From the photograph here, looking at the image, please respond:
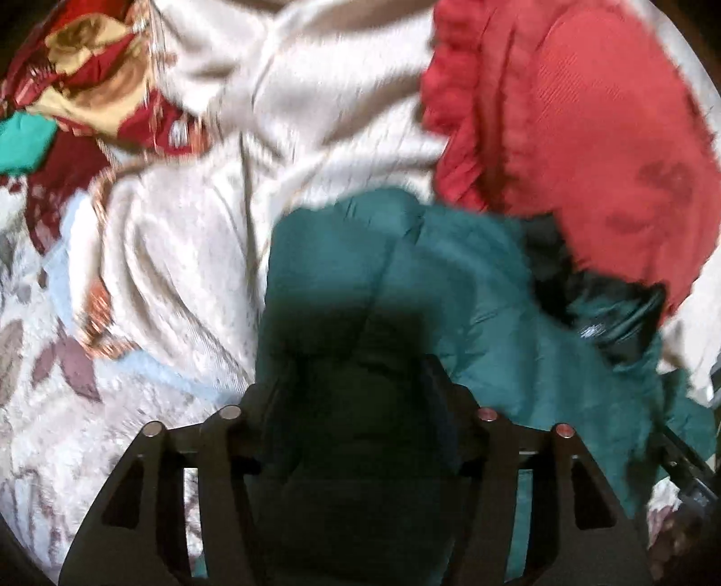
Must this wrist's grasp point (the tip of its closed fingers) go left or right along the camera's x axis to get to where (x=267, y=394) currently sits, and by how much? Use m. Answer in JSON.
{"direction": "left", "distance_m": 0.030}

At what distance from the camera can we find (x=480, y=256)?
0.532 feet

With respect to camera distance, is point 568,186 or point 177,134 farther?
point 177,134

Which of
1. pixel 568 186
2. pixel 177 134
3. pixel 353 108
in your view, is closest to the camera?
pixel 568 186

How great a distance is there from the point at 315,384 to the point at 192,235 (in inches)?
3.78

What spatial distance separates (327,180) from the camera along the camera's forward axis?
0.182 metres

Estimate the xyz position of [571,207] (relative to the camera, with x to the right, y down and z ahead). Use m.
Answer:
(0.139, -0.057, 0.134)

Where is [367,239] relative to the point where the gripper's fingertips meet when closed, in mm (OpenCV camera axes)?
(5, -62, 4)

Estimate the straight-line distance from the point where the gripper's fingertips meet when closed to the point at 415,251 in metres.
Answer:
0.065

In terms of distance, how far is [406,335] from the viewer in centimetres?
11.6

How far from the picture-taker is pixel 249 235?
157 mm

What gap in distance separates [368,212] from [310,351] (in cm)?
8.7

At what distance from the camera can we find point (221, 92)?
0.162 metres

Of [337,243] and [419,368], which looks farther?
[337,243]

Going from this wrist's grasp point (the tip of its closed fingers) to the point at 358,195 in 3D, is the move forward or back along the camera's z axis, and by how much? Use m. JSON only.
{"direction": "forward", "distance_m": 0.030}

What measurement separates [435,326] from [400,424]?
4.8 cm

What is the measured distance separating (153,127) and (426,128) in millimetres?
277

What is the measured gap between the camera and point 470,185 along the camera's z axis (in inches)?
6.94

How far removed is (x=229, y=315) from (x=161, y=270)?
4.3cm

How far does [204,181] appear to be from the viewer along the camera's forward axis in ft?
0.451

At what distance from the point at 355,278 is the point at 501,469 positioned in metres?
0.093

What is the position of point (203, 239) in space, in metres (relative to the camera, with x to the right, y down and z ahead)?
(-0.079, -0.029, 0.125)

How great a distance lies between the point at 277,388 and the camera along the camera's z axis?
8.9 cm

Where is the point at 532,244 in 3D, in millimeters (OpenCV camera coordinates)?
(115, -33, 153)

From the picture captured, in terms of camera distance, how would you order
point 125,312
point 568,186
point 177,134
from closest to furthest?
1. point 125,312
2. point 568,186
3. point 177,134

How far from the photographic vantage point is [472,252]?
0.530 ft

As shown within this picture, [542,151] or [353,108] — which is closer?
[542,151]
